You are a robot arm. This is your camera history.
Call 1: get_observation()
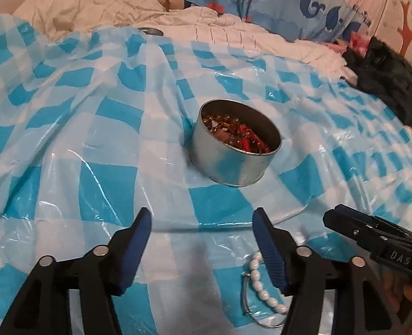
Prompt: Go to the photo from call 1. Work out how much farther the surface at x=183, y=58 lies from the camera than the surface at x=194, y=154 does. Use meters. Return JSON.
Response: {"result_m": 0.197}

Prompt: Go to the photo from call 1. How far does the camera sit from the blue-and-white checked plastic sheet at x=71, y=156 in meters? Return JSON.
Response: {"result_m": 0.155}

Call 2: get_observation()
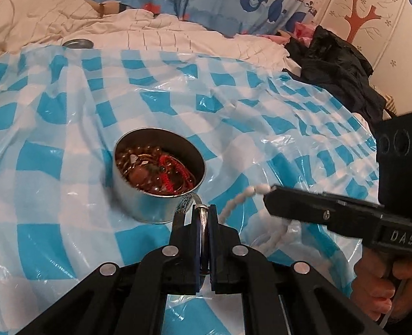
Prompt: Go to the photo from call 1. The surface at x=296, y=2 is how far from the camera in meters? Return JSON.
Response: {"result_m": 0.661}

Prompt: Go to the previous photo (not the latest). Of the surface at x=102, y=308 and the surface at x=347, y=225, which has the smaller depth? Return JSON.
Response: {"result": "surface at x=102, y=308"}

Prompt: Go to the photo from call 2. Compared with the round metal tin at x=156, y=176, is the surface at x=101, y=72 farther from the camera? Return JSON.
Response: {"result": true}

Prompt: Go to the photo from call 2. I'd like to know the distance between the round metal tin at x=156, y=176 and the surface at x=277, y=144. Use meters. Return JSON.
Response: {"result_m": 0.196}

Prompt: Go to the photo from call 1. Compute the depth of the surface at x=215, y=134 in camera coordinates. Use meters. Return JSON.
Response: {"result_m": 0.214}

